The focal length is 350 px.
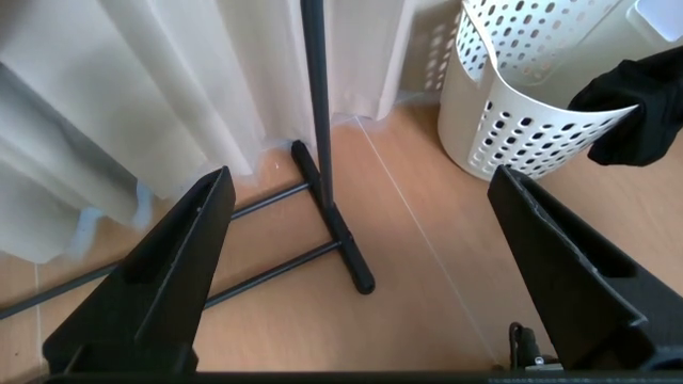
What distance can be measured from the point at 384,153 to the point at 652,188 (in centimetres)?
66.2

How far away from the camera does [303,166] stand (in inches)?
34.51

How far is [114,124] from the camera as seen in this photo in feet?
1.975

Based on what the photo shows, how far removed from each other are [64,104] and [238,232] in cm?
41.9

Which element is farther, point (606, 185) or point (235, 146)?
point (606, 185)

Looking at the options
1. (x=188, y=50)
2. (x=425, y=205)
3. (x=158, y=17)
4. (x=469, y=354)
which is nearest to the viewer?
(x=158, y=17)

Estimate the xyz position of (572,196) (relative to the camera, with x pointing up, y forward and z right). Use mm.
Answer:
(-11, 854, 576)

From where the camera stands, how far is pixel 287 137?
890mm

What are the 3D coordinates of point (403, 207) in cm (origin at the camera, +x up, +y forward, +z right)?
(-3.7, 85.2, 16.1)

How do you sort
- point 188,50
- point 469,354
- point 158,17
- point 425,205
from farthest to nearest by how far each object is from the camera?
point 425,205 > point 469,354 > point 188,50 > point 158,17

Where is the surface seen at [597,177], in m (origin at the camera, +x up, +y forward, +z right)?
(0.036, 0.875, 0.653)

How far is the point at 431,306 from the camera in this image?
749mm

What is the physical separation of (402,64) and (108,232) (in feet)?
2.619

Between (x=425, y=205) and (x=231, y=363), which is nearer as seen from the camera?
(x=231, y=363)

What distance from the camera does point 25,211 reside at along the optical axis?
69.0cm

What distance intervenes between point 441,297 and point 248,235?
455 millimetres

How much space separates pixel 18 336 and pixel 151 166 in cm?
45.7

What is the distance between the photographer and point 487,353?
2.314 feet

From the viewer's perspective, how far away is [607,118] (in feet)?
1.942

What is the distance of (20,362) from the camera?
2.353ft

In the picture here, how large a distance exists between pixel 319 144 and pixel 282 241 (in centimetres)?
33.0

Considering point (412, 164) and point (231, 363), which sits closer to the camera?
point (231, 363)

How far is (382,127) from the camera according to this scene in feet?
3.146
